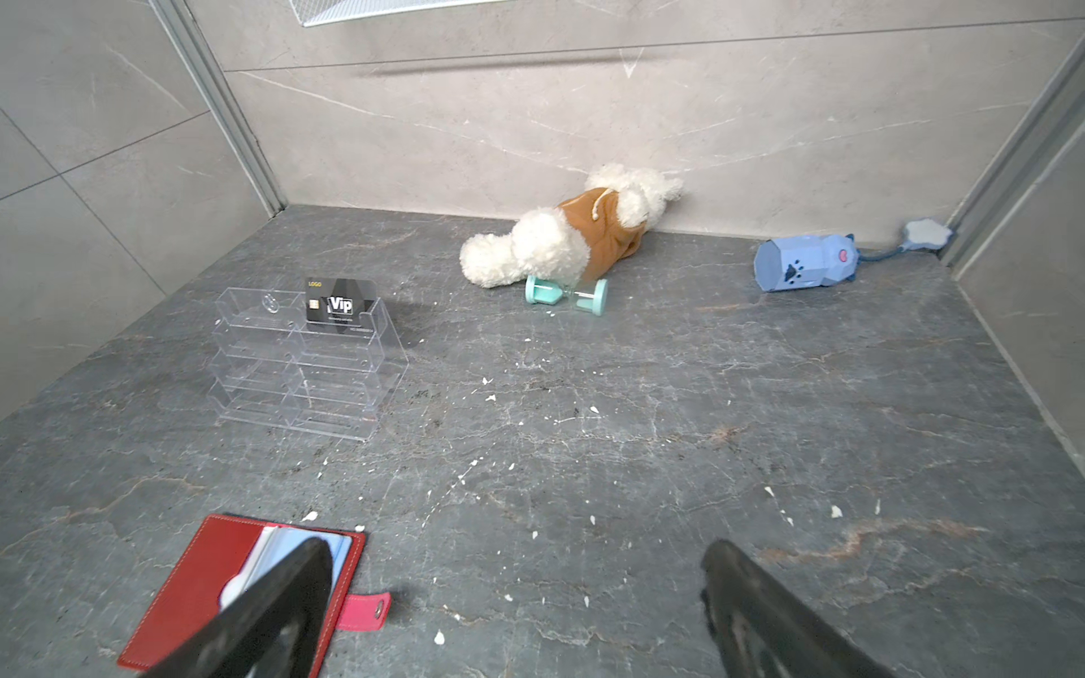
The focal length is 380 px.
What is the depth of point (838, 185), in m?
0.518
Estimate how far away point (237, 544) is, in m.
0.335
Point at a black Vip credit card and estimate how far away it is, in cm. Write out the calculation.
Pixel: (337, 298)
Endpoints: (340, 324), (341, 278)
Size in the image = √((341 − 340)² + (324 − 278)²) = 46 px
True size ≈ 4.7 cm
Distance = focal length × true size ÷ size in the image = 380 × 4.7 ÷ 46 = 38.8 cm
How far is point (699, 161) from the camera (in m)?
0.551
